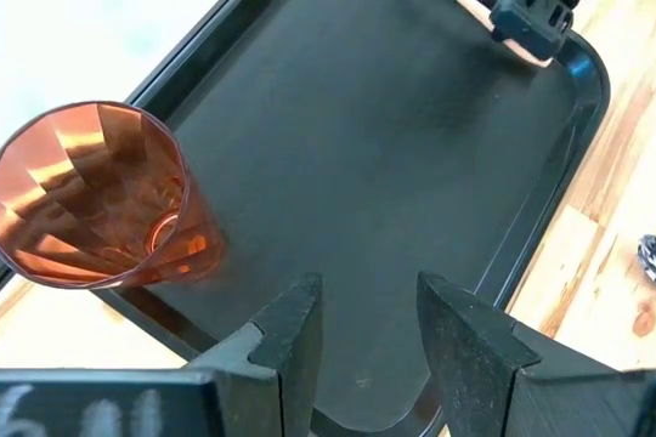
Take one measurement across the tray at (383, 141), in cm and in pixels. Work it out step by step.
Real span ≈ 36.4 cm
Edges: (148, 80), (521, 273)
Span in the image = √((521 − 148)² + (273 − 80)²) = 420 px
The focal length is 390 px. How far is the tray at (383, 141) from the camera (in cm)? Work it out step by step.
Depth = focal length × real span / span in the image = 390 × 36.4 / 420 = 33.8 cm
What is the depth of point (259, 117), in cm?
36.6
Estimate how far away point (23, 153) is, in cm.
18.6
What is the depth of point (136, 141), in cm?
21.4
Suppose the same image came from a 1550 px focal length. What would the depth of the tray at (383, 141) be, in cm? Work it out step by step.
Depth = focal length × real span / span in the image = 1550 × 36.4 / 420 = 134.3 cm
